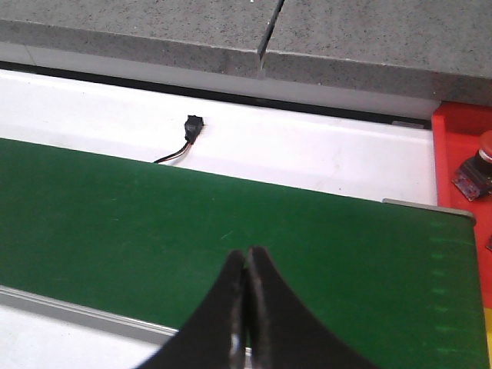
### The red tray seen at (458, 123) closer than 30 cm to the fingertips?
No

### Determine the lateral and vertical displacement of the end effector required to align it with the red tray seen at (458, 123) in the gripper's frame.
Right by 25.5 cm / down by 3.2 cm

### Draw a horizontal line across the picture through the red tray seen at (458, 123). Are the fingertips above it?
No

